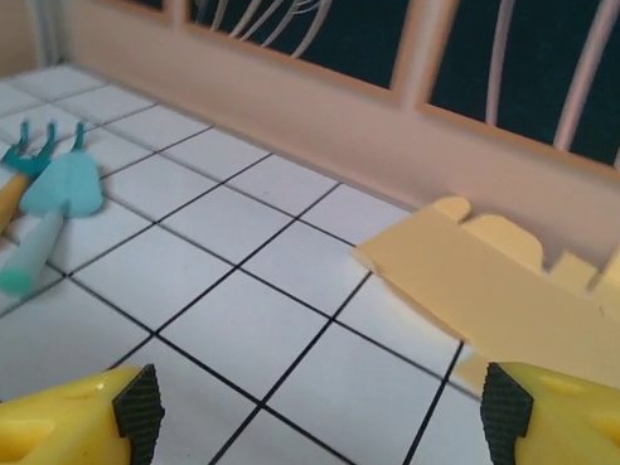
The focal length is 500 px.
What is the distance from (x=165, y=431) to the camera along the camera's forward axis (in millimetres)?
320

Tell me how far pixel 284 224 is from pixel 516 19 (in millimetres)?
297

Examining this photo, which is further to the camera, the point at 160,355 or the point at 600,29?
the point at 600,29

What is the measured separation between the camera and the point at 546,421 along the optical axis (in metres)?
0.07

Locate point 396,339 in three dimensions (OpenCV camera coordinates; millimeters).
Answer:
(70, 86, 408)

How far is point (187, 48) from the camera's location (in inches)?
26.74

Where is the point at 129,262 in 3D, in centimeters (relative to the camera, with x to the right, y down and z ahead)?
(-15.8, 2.6, 43.6)

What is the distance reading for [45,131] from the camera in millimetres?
594

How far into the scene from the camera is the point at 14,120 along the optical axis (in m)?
0.60

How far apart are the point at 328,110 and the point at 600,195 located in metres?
0.31

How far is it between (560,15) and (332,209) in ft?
0.94

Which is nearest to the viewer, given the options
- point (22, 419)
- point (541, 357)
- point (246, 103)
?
point (22, 419)

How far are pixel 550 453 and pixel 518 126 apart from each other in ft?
1.58

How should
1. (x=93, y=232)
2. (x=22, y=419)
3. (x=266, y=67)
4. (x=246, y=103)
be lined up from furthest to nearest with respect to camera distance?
(x=246, y=103) → (x=266, y=67) → (x=93, y=232) → (x=22, y=419)

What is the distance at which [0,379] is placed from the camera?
0.33 m

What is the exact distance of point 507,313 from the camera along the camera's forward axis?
44.7cm

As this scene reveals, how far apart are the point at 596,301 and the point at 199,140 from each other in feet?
1.57

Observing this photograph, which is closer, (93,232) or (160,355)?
(160,355)

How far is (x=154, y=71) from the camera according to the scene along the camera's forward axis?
0.73 metres

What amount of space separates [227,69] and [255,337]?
1.339ft

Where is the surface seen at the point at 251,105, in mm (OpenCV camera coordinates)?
(-79, -172, 663)

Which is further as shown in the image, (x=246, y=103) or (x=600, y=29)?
(x=246, y=103)

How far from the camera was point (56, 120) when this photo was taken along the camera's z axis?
62.0cm
